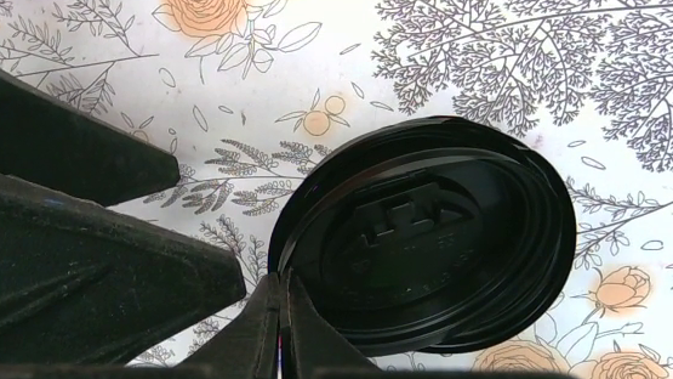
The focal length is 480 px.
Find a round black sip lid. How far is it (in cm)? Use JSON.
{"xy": [426, 238], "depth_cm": 17.2}
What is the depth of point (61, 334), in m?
0.101
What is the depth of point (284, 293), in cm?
12.3
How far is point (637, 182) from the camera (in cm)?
17.6
